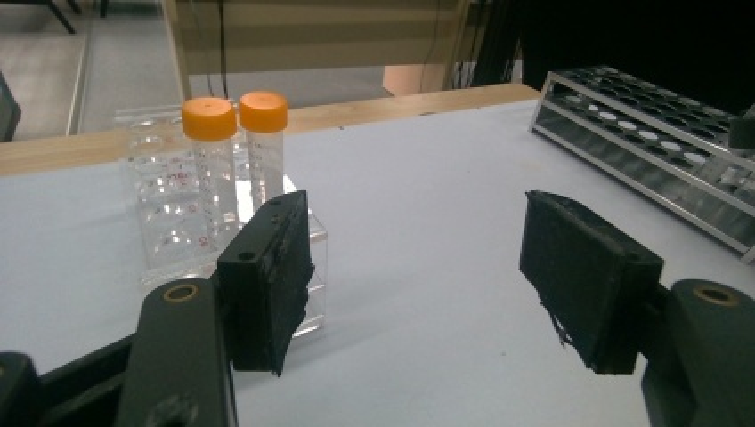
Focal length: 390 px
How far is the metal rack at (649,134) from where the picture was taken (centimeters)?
Roughly 38.0 centimeters from the viewpoint.
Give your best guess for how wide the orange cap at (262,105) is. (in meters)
roughly 0.020 meters
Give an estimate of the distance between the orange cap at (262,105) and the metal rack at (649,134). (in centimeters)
~38.5 centimeters
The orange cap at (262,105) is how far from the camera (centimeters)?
16.4 centimeters or so.
